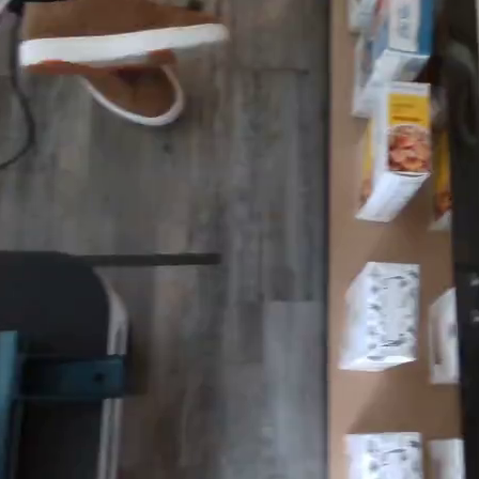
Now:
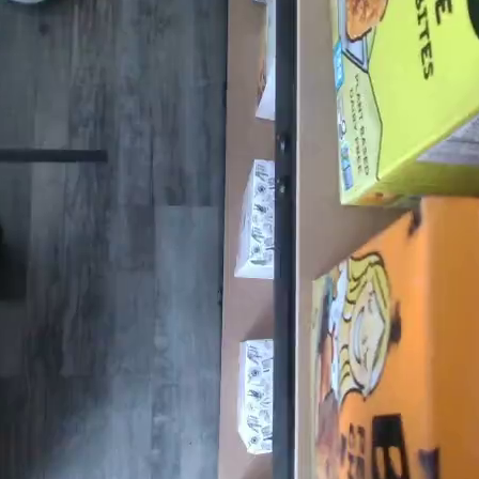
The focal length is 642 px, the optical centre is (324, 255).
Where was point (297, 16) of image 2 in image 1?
out of view
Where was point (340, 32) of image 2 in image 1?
out of view
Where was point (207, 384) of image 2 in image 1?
[313, 476]
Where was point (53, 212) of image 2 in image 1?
[173, 310]
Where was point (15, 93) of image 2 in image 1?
[141, 204]
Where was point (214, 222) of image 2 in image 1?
[316, 318]
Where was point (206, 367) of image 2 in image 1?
[312, 458]
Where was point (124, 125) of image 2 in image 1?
[236, 230]
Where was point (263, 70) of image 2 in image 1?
[369, 181]
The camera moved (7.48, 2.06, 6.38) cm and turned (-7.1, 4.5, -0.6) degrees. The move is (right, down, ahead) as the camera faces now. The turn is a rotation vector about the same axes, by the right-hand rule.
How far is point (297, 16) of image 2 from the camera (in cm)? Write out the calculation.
In image 1: out of view, so can't triangulate
Depth by eye ≈ 28.6 cm
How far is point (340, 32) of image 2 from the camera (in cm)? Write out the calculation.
In image 1: out of view, so can't triangulate
Depth by eye ≈ 26.1 cm
